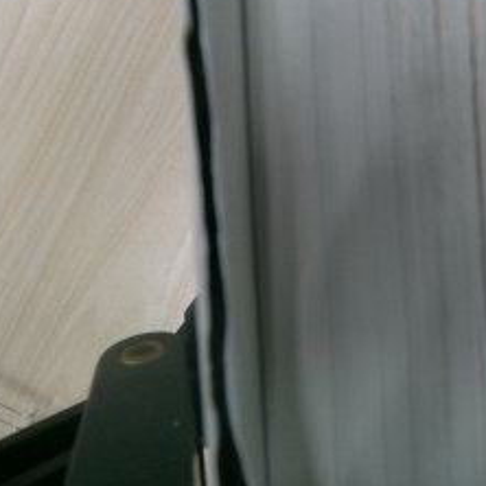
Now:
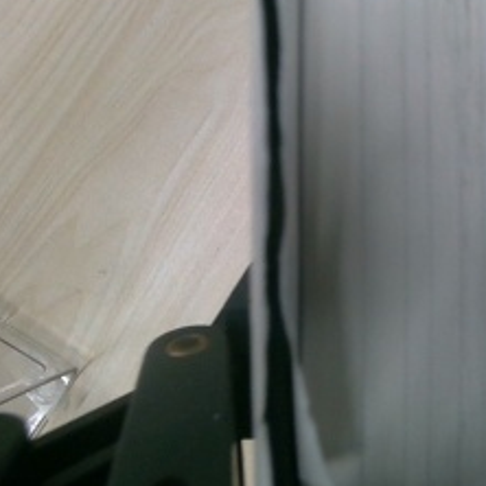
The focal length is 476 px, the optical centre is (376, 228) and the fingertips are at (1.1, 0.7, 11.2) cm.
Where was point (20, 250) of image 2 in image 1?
[48, 343]
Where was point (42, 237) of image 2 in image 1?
[66, 327]
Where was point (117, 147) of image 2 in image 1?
[125, 231]
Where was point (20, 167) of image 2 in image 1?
[37, 262]
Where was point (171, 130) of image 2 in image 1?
[175, 208]
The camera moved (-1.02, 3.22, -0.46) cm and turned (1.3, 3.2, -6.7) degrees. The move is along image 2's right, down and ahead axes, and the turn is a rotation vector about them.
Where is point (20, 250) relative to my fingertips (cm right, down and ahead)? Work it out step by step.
Match in image 1: (48, 343)
Lens distortion: small
With the camera's turn undone = (48, 343) rotated by (-1.3, -3.2, 6.7) degrees = (-7, 317)
Disparity in y = 317 - 250 = 67 px
Pixels from centre = 317 - 228 = 89 px
Depth = (focal length · move down - pixels from centre · move ahead) / disparity = (476 · 3.22 - 89 · (-0.46)) / 67 = (1532.72 - (-40.94)) / 67 = 1573.66 / 67 = 23.5 cm
Right of the camera ≈ -17.8 cm
Down from the camera ≈ 1.1 cm
Offset = (right, down, depth) - fingertips = (-17.8, 1.1, 23.5) - (1.1, 0.7, 11.2) = (-18.9, 0.4, 12.3) cm
Between the fingers? no
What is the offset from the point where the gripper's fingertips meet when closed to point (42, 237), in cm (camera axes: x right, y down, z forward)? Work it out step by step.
Match in image 1: (66, 327)
Lens distortion: small
With the camera's turn undone = (66, 327) rotated by (-1.3, -3.2, 6.7) degrees = (15, 302)
Disparity in y = 302 - 237 = 65 px
Pixels from centre = 302 - 228 = 74 px
Depth = (focal length · move down - pixels from centre · move ahead) / disparity = (476 · 3.22 - 74 · (-0.46)) / 65 = (1532.72 - (-34.04)) / 65 = 1566.76 / 65 = 24.1 cm
Right of the camera ≈ -17.2 cm
Down from the camera ≈ 0.4 cm
Offset = (right, down, depth) - fingertips = (-17.2, 0.4, 24.1) - (1.1, 0.7, 11.2) = (-18.3, -0.3, 12.9) cm
Between the fingers? no
